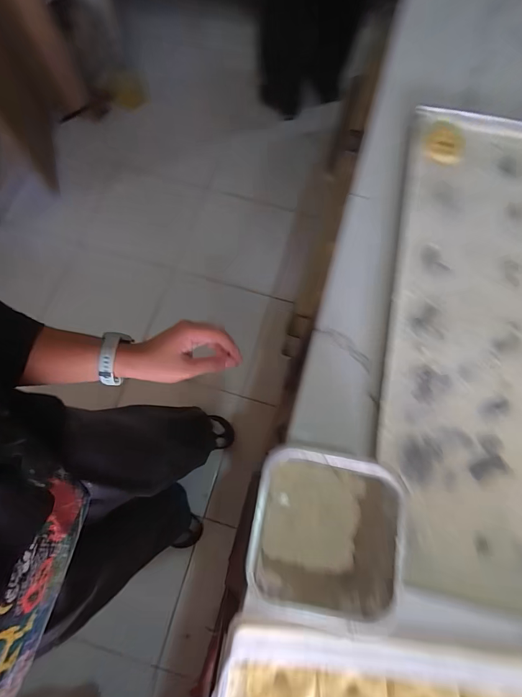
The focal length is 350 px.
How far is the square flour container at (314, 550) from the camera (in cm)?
31.3
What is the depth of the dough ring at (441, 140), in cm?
48.2
